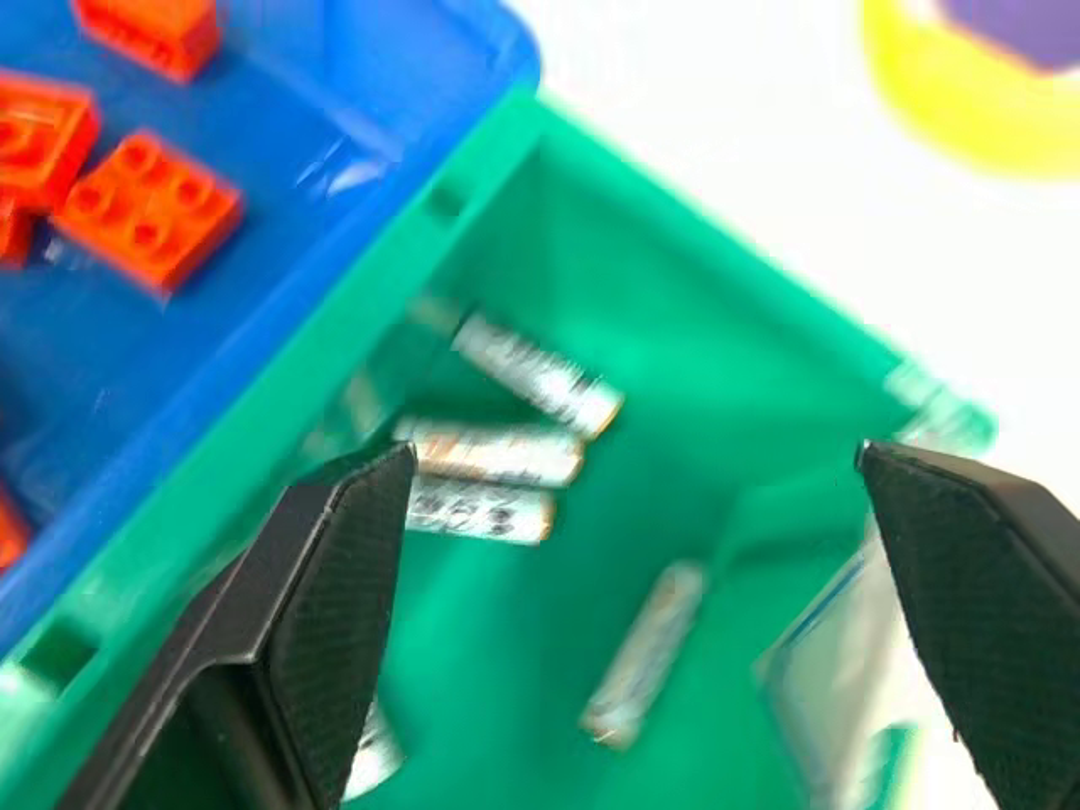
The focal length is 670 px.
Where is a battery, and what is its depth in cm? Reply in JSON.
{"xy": [631, 684], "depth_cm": 17.9}
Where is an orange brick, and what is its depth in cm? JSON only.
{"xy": [152, 211], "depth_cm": 16.7}
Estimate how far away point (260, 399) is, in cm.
10.8
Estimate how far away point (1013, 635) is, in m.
0.07
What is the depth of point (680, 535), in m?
0.20
